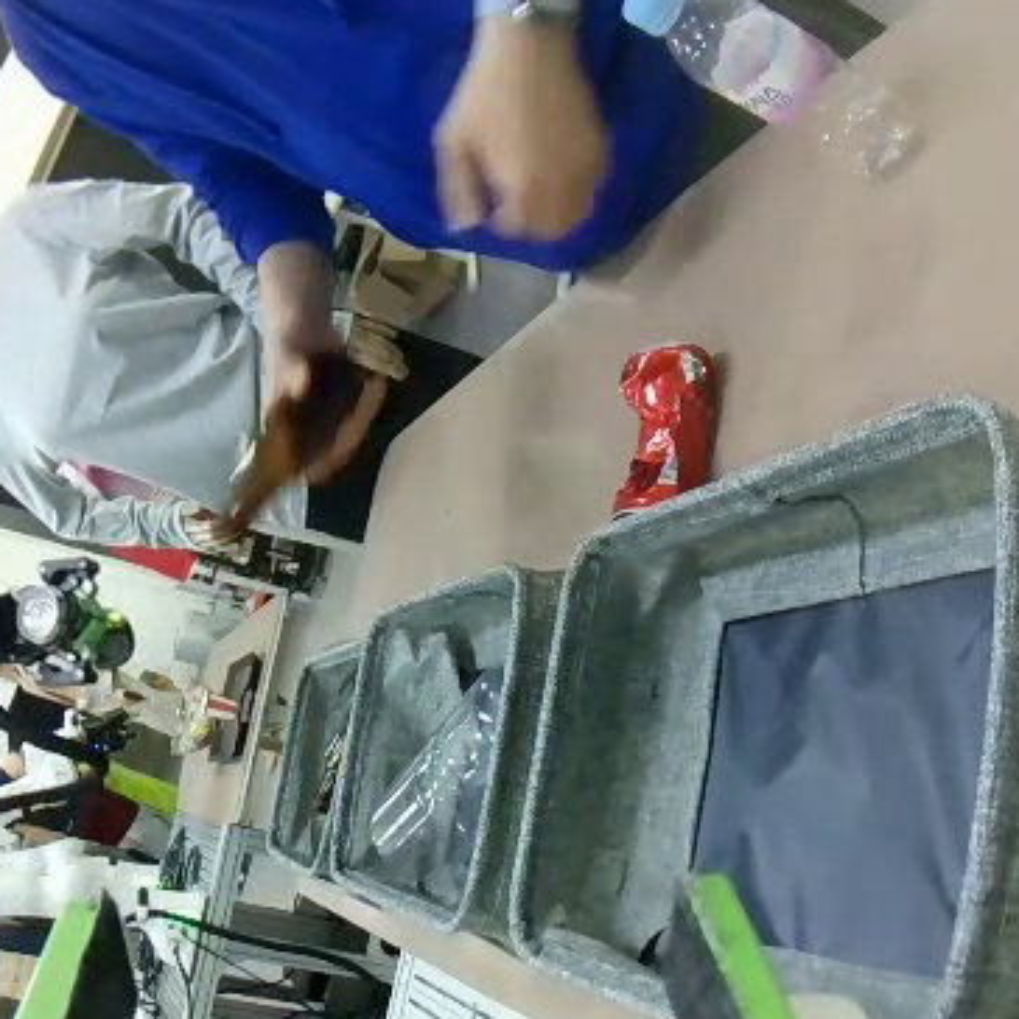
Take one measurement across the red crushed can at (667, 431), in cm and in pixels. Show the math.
Physical span: about 4.7 cm
Edge pixels: (638, 430), (714, 434)
Span in pixels = sqrt((714 - 638)^2 + (434 - 430)^2) = 76 px
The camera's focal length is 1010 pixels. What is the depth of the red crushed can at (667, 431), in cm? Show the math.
Distance from the camera = focal length * physical span / span in pixels = 1010 * 4.7 / 76 = 62.5 cm
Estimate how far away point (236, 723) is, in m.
2.60
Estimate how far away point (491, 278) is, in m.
3.54
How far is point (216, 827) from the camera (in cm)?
251.6
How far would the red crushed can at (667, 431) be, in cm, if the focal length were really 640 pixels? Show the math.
Distance from the camera = focal length * physical span / span in pixels = 640 * 4.7 / 76 = 39.6 cm
